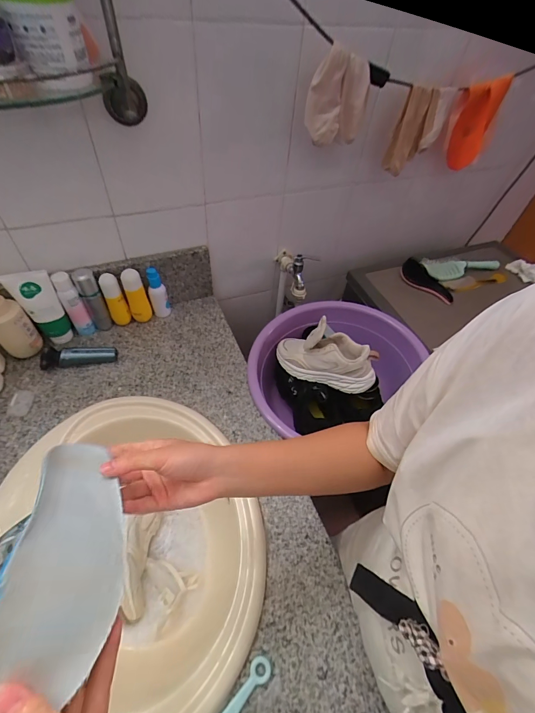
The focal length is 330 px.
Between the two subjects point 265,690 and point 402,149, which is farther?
point 402,149

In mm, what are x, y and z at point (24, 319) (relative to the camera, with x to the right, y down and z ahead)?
(-539, -82, 723)

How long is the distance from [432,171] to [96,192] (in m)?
0.913

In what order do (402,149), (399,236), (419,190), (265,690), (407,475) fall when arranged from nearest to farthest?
(407,475)
(265,690)
(402,149)
(419,190)
(399,236)

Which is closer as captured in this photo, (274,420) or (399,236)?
(274,420)

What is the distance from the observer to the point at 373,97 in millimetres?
678

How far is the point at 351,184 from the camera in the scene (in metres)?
0.879

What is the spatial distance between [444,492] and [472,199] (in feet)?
3.834

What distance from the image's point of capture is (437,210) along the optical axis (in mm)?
1100

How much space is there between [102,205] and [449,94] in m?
0.793

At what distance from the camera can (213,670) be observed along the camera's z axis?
18.47 inches

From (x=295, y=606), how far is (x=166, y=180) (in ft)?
2.745

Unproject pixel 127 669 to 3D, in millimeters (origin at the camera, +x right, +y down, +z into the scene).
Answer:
(-232, 517, 547)

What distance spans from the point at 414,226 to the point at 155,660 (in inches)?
50.94

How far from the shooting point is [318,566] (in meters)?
0.558

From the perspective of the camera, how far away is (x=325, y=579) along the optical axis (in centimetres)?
54.7

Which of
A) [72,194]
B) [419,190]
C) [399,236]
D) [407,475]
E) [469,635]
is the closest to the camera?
[469,635]

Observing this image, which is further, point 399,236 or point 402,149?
point 399,236

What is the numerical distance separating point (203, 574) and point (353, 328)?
0.670m

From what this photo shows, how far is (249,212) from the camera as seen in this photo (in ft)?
2.670

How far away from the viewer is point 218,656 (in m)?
0.479

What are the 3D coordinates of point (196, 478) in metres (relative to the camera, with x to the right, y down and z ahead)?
(-0.075, 0.127, 0.345)

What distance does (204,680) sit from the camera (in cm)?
46.1
